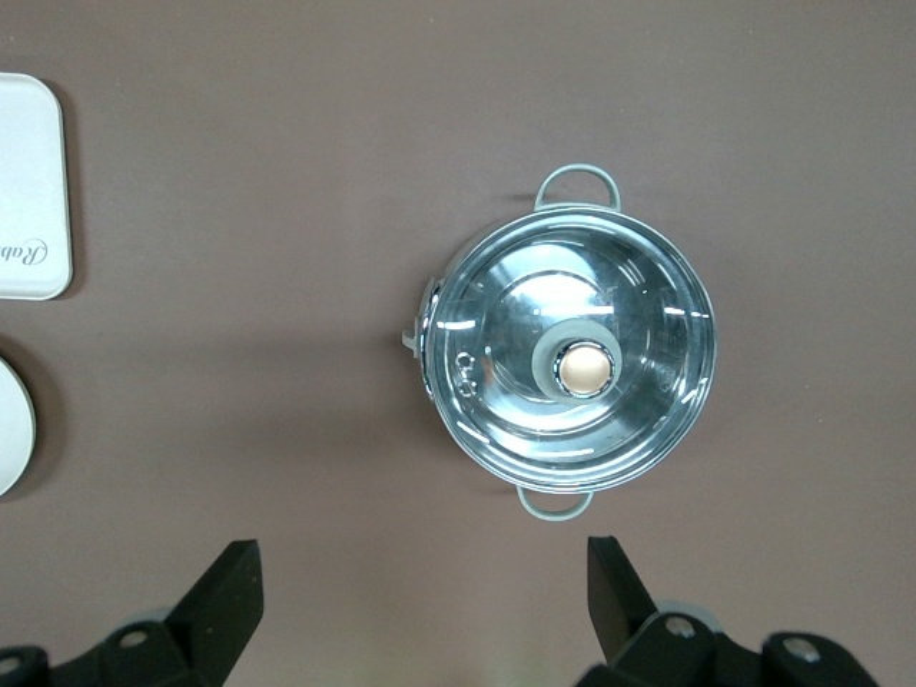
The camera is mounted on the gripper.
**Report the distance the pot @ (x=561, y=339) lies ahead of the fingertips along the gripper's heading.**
26.0 cm in the pointing direction.

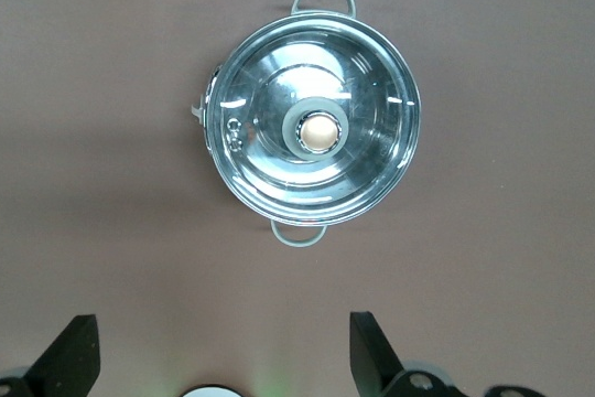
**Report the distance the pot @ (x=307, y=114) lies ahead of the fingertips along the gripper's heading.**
28.4 cm in the pointing direction.

